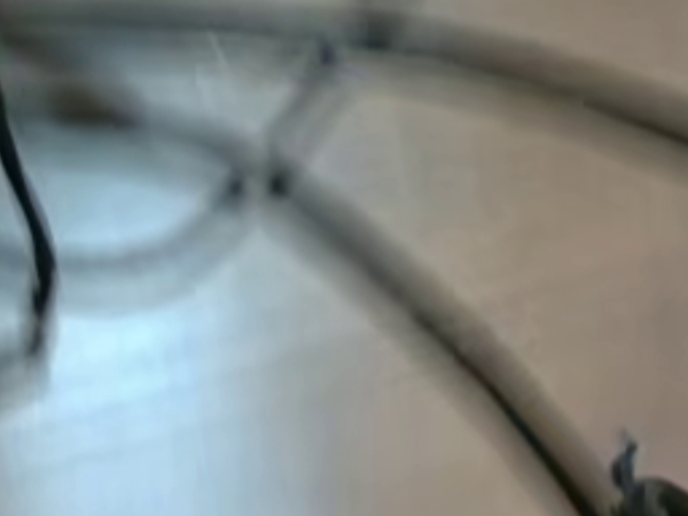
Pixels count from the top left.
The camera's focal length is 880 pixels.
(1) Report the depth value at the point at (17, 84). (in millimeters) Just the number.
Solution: 234
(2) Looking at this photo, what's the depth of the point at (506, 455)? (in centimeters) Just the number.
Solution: 37.2
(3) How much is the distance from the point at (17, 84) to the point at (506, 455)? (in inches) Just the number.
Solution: 9.6
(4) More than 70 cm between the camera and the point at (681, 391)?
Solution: No
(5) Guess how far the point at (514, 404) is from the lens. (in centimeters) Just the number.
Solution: 35.8
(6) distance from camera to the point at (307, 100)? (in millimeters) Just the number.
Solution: 266
